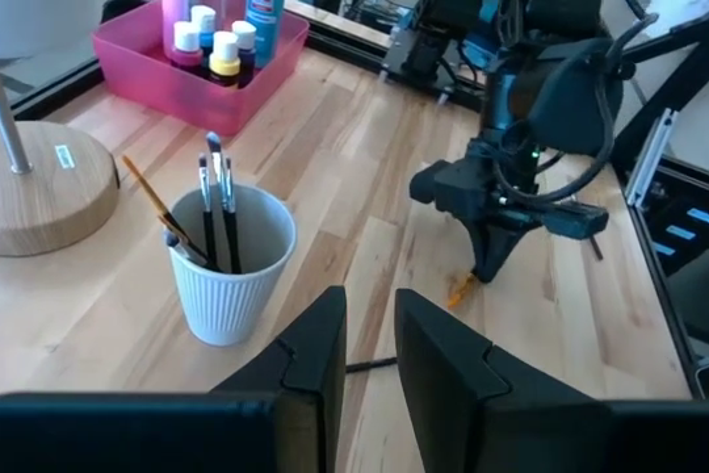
[request] To bring the bottle at (226, 51) into line with the stationary gripper, toward which side of the picture should it be moved?
[reply] Right
[request] is the gripper right of the cup at (226, 297)? (yes/no)
[reply] Yes
[request] Which is it for the bottle at (226, 51) to reach the cup at (226, 297): farther from the camera, or closer to it?
[reply] Closer
[request] To place the bottle at (226, 51) at the cup at (226, 297), would a person move it down or up in the picture?
[reply] Down
